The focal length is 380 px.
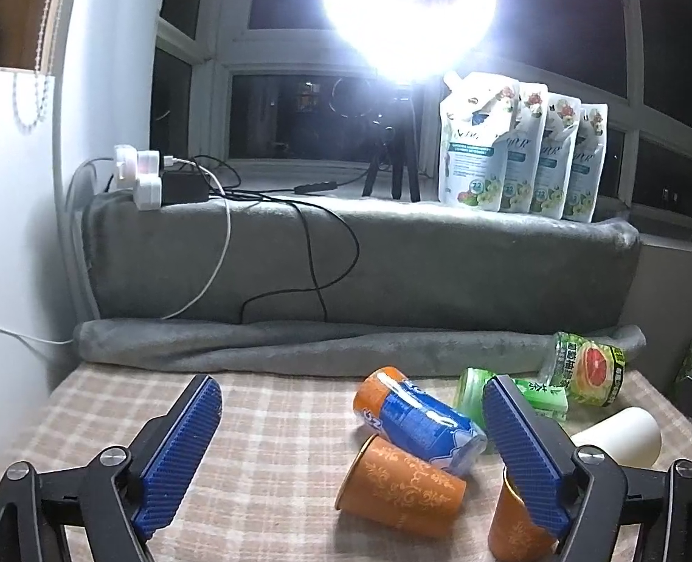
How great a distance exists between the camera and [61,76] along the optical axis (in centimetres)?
34.1

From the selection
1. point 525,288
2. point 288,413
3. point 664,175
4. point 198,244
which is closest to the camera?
point 288,413

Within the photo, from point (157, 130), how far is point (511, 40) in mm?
1171

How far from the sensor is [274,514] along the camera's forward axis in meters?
0.256

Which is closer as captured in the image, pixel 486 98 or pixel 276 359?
pixel 276 359

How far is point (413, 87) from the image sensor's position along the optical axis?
48.9cm

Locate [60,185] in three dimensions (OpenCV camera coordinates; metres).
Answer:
(-0.398, -0.131, 0.397)

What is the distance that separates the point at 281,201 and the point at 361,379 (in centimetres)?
23.6

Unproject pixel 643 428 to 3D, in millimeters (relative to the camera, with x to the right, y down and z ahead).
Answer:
(273, 137, 243)

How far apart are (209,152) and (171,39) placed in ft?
1.385

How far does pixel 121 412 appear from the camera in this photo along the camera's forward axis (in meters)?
0.336

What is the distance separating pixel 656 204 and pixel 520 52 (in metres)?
0.919

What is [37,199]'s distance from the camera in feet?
1.174

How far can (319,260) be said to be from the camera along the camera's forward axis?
441 millimetres

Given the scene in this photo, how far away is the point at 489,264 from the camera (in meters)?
0.454

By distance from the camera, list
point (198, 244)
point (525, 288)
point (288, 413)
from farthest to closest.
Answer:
1. point (525, 288)
2. point (198, 244)
3. point (288, 413)

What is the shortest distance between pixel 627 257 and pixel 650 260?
7.1 centimetres

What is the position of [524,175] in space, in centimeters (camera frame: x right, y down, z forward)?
(28.7, -17.0, 53.8)

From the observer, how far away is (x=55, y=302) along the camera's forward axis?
16.18 inches

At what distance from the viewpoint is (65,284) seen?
0.437 m

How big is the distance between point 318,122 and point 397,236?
834 mm

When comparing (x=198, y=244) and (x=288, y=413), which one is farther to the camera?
(x=198, y=244)
